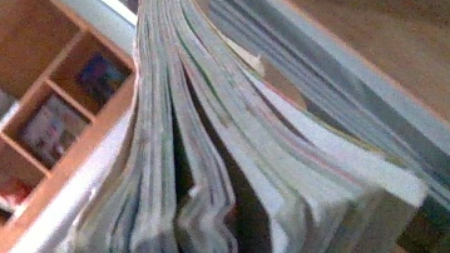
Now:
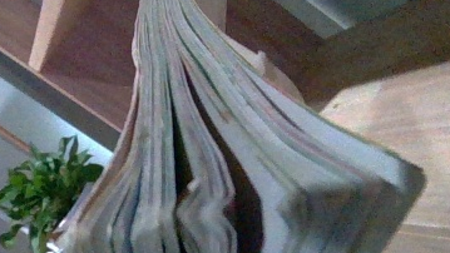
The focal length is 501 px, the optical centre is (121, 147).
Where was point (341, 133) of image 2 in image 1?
on the gripper
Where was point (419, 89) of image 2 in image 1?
out of view
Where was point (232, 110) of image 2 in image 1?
moved
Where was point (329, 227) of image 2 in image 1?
on the gripper
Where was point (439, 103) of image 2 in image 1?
out of view
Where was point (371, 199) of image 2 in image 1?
on the gripper
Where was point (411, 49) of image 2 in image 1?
out of view
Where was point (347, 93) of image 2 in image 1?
out of view
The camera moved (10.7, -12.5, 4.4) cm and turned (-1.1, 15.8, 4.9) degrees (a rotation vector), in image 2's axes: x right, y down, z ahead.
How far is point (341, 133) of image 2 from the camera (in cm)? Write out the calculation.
In image 1: it moves with the camera, so can't triangulate
Depth: about 6.7 cm
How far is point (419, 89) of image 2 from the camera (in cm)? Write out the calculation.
In image 1: out of view, so can't triangulate
Depth: about 48.7 cm
